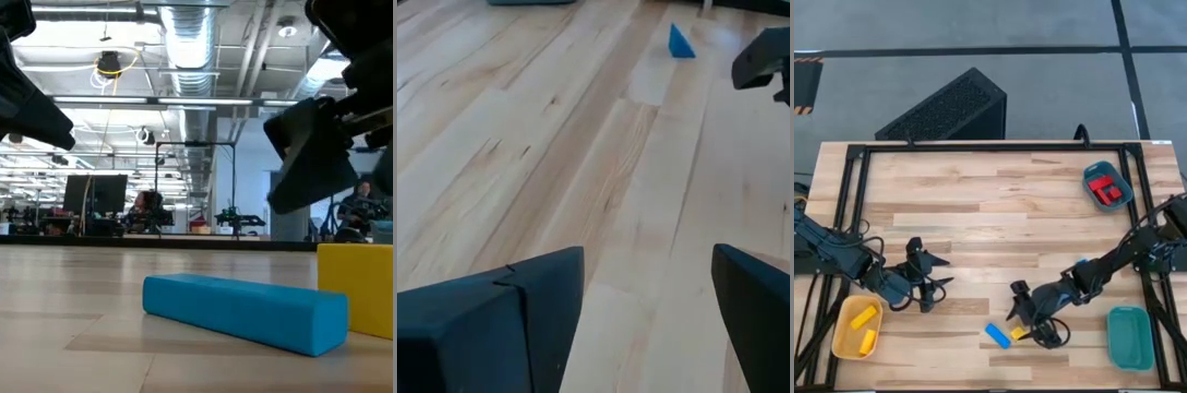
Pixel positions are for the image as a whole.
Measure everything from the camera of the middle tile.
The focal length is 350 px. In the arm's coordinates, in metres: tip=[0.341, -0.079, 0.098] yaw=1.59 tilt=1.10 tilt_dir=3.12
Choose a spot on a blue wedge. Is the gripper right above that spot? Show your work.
Blue wedge: pixel (682, 40)
Where the gripper would land: (617, 373)
Error right in the image ~ 0.076 m
Error up in the image ~ 0.364 m
Image right, in the arm's axes = (cos(yaw), sin(yaw)) = (cos(1.59), sin(1.59)) = (-0.019, 1.000)
Image up, in the arm's axes = (-sin(yaw), cos(yaw)) = (-1.000, -0.019)
Move = error right * image right + error up * image up = 0.076 * (-0.019, 1.000) + 0.364 * (-1.000, -0.019) = (-0.365, 0.069) m
Goal = tip + move = (0.341, -0.079) + (-0.365, 0.069) = (-0.024, -0.010) m
Distance to move = sqrt((-0.365)**2 + 0.069**2) = 0.371 m
Lined up (within 0.02 m)? 0.371 >= 0.02, so no
